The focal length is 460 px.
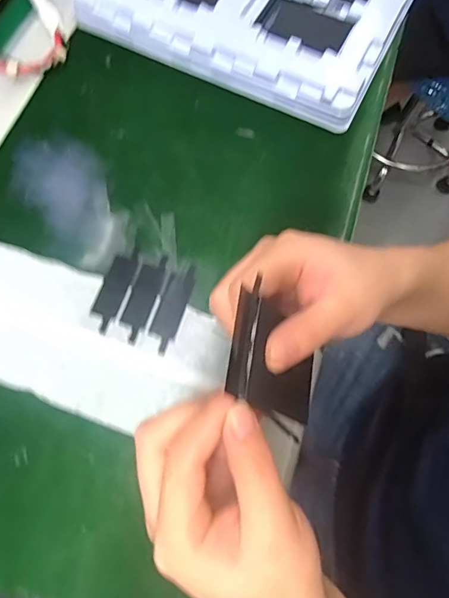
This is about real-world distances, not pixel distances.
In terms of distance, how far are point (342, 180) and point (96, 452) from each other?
0.271m

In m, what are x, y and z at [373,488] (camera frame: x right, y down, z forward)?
(0.122, 0.153, 0.398)

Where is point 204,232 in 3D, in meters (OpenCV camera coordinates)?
(-0.016, -0.053, 0.355)

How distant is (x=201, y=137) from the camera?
37.9cm

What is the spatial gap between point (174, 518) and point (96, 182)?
25.9 centimetres

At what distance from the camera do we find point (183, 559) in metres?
0.195

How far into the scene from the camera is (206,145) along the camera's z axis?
0.378m

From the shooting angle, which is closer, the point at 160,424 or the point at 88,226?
the point at 160,424

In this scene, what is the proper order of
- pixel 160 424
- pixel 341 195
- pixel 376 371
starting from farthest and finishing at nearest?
pixel 376 371 → pixel 341 195 → pixel 160 424

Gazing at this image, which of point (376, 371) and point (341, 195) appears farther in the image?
point (376, 371)

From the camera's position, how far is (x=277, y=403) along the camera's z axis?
0.270m

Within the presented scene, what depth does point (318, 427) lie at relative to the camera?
55.1 cm

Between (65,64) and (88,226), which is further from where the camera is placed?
(65,64)

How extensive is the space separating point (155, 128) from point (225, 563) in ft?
1.036

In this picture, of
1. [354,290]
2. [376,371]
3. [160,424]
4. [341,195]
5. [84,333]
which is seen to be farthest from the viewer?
[376,371]

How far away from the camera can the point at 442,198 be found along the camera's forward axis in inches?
46.85

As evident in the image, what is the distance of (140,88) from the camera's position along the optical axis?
15.40 inches

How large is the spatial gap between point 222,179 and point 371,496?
285 millimetres

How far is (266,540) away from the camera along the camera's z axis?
0.193 metres

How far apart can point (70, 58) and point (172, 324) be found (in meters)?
0.270

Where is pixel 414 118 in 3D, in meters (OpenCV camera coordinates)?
(0.496, -0.472, 1.148)

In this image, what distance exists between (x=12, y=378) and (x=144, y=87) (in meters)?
0.264

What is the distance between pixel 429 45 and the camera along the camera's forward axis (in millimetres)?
770
